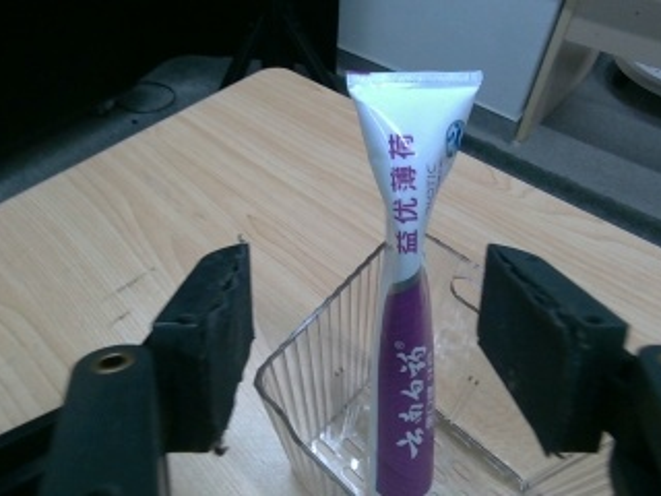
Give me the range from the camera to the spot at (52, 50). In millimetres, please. Depth: 1238mm.
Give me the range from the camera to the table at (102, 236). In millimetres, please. Depth: 340mm.
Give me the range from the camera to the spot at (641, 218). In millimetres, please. Depth: 1179mm.
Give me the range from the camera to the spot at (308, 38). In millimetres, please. Depth: 1367mm.
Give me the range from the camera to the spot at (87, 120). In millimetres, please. Depth: 1517mm.
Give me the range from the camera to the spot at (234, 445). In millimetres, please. Depth: 241mm.
